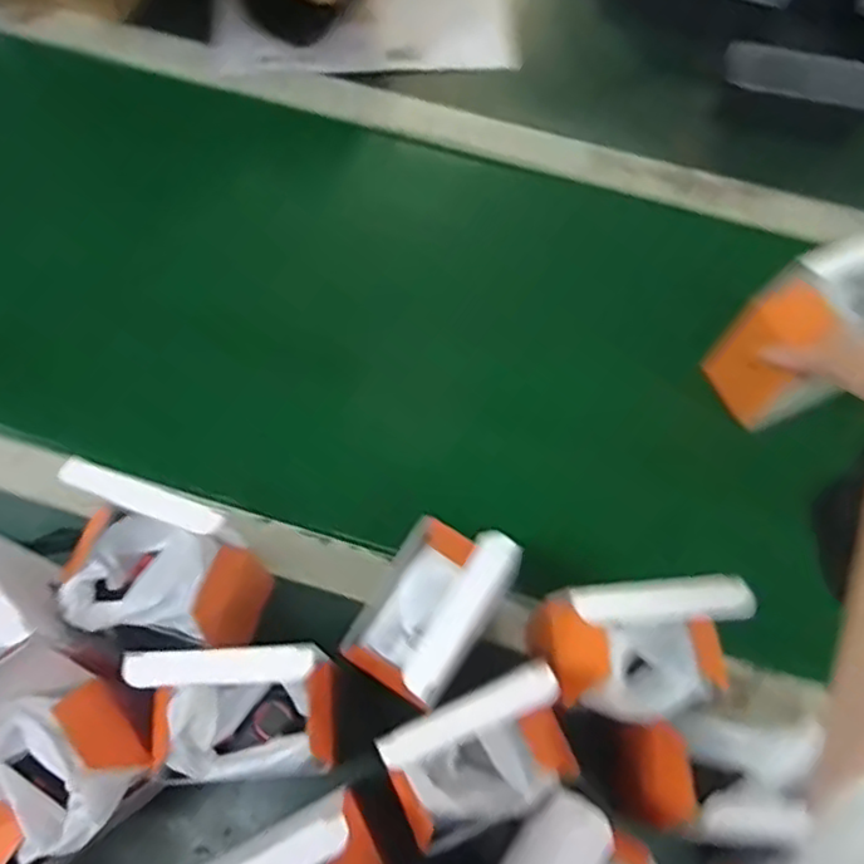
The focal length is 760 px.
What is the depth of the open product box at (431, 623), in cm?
43.4
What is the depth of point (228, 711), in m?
0.379
